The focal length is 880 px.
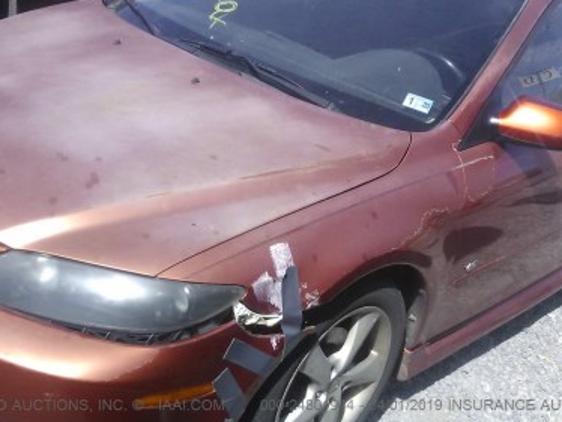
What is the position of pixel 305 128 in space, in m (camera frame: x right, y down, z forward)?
(0.08, -0.27, 2.82)

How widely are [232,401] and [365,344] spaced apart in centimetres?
74

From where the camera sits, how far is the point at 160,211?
230 centimetres

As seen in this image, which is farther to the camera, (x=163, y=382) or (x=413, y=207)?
(x=413, y=207)

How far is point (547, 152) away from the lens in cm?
339

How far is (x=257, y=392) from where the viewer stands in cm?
243

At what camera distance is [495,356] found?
389 cm

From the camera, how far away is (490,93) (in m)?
3.11

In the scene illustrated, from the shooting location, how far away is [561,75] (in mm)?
3548

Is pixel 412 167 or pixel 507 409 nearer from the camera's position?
pixel 412 167

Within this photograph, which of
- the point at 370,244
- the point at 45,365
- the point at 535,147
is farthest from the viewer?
the point at 535,147

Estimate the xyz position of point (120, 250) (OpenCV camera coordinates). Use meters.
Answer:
(-0.40, 0.10, 2.19)

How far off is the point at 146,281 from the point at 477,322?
1.67 metres

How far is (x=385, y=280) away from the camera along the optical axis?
2.76m

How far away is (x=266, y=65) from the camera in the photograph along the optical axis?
319 centimetres

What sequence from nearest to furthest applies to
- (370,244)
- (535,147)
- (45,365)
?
(45,365) → (370,244) → (535,147)

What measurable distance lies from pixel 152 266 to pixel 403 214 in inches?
35.2

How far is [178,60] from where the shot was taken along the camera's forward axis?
314cm

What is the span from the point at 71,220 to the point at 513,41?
184 centimetres

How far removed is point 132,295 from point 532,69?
1.94m

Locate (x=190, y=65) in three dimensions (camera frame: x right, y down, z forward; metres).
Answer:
(-0.32, -0.52, 3.11)

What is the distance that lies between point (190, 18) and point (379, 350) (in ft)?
5.02

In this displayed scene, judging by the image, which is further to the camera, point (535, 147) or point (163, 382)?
point (535, 147)
